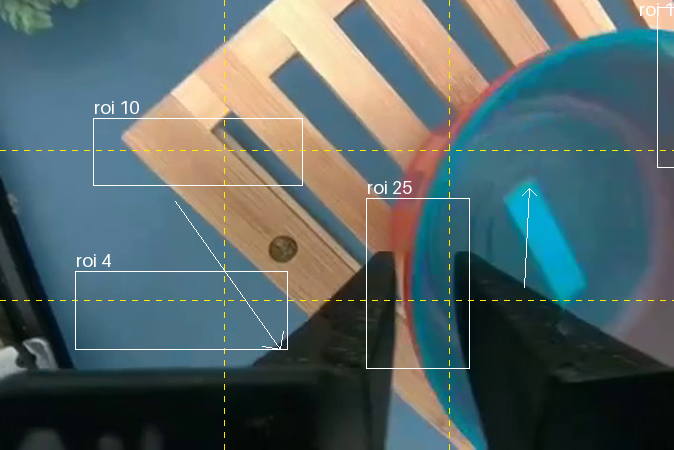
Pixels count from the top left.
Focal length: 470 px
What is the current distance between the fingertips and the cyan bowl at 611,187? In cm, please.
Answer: 8 cm away.
